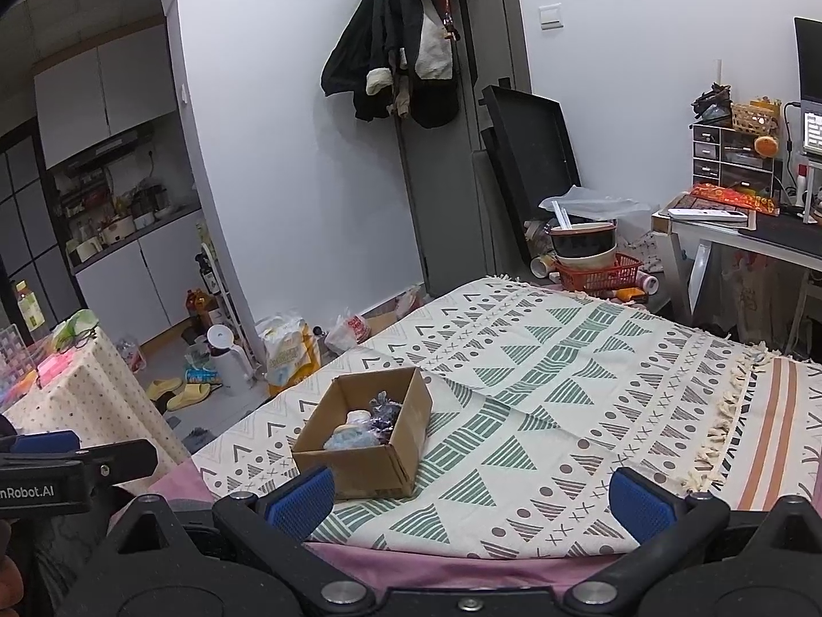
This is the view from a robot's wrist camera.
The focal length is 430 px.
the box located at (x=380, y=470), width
18.9 centimetres.
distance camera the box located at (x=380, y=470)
54.1 centimetres.
